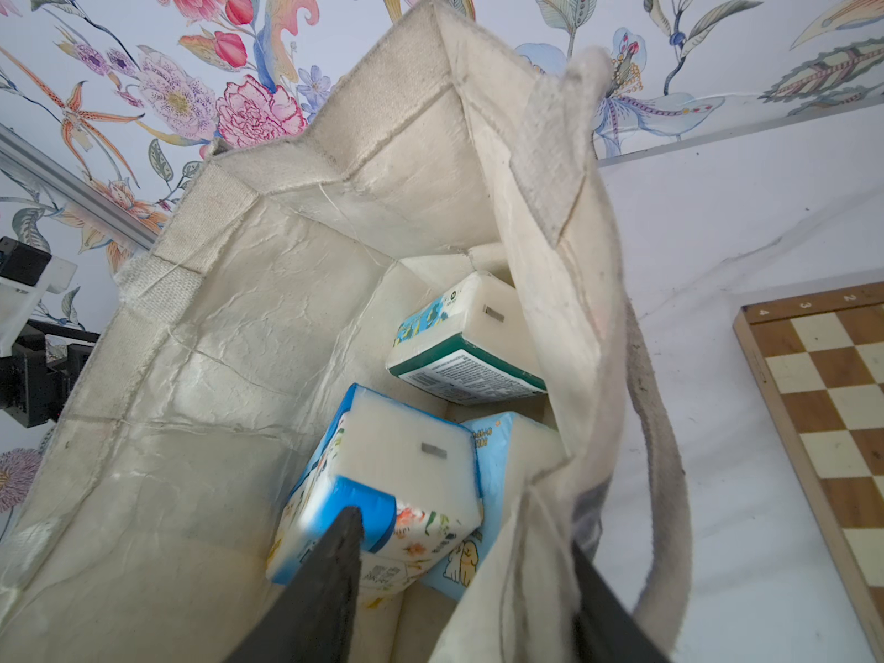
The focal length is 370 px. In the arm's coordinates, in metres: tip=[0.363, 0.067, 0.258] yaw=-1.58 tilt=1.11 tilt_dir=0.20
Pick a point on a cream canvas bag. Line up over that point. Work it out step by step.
Cream canvas bag: pixel (438, 175)
Going straight down, the gripper lands at: (567, 571)
Error right in the image ≈ -0.009 m
Error up in the image ≈ 0.154 m
Image right, in the arm's axes = (cos(yaw), sin(yaw)) = (cos(-1.58), sin(-1.58)) = (-0.009, -1.000)
Image up, in the arm's axes = (-sin(yaw), cos(yaw)) = (1.000, -0.009)
Move = error right × image right + error up × image up = -0.009 × (-0.009, -1.000) + 0.154 × (1.000, -0.009) = (0.154, 0.008) m
Target = tip + move = (0.363, 0.067) + (0.154, 0.008) = (0.517, 0.075) m
Distance to move = √(0.154² + 0.008²) = 0.154 m
Lined up before the move (within 0.02 m)? 0.154 ≥ 0.02, so no
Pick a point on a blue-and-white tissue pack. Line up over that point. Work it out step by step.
Blue-and-white tissue pack: pixel (394, 461)
Going straight down, the gripper lands at: (567, 571)
Error right in the image ≈ -0.064 m
Error up in the image ≈ 0.042 m
Image right, in the arm's axes = (cos(yaw), sin(yaw)) = (cos(-1.58), sin(-1.58)) = (-0.009, -1.000)
Image up, in the arm's axes = (-sin(yaw), cos(yaw)) = (1.000, -0.009)
Move = error right × image right + error up × image up = -0.064 × (-0.009, -1.000) + 0.042 × (1.000, -0.009) = (0.043, 0.064) m
Target = tip + move = (0.363, 0.067) + (0.043, 0.064) = (0.406, 0.131) m
Distance to move = √(0.043² + 0.064²) = 0.077 m
Lined up before the move (within 0.02 m)? 0.077 ≥ 0.02, so no
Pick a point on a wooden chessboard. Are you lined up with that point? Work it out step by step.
Wooden chessboard: pixel (866, 360)
Going straight down, the gripper lands at: (567, 571)
Error right in the image ≈ 0.217 m
Error up in the image ≈ 0.109 m
Image right, in the arm's axes = (cos(yaw), sin(yaw)) = (cos(-1.58), sin(-1.58)) = (-0.009, -1.000)
Image up, in the arm's axes = (-sin(yaw), cos(yaw)) = (1.000, -0.009)
Move = error right × image right + error up × image up = 0.217 × (-0.009, -1.000) + 0.109 × (1.000, -0.009) = (0.107, -0.218) m
Target = tip + move = (0.363, 0.067) + (0.107, -0.218) = (0.470, -0.151) m
Distance to move = √(0.107² + (-0.218)²) = 0.243 m
Lined up (within 0.02 m)? 0.243 ≥ 0.02, so no
